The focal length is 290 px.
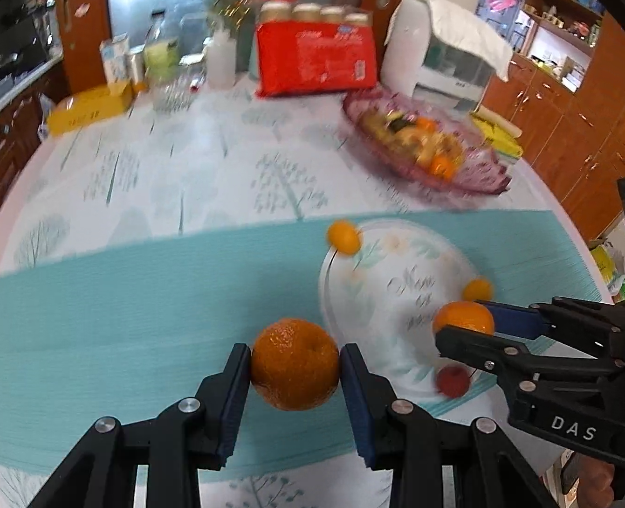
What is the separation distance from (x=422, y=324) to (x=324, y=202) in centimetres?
17.3

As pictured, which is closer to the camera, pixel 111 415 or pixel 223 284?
pixel 111 415

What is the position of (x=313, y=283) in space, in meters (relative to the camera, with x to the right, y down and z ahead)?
(0.001, 0.027, 0.263)

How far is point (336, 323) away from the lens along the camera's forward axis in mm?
243

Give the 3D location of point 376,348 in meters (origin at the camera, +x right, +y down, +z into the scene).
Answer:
(0.057, 0.081, 0.234)

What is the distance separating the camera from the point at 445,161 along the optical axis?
36.6 cm

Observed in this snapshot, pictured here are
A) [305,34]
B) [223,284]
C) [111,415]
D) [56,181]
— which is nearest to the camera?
[111,415]

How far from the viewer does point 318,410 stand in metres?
0.20

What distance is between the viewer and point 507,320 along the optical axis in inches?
5.86

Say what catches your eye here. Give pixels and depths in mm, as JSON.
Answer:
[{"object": "mandarin", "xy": [295, 370], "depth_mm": 99}]

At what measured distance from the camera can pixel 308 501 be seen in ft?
0.49

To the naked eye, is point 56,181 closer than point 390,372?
No

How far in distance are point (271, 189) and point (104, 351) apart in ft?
0.82

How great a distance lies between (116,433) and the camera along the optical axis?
52mm

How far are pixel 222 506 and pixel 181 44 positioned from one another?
0.74m

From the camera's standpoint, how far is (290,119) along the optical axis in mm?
445

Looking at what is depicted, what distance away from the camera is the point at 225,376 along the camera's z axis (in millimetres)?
87

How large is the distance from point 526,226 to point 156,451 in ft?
1.83
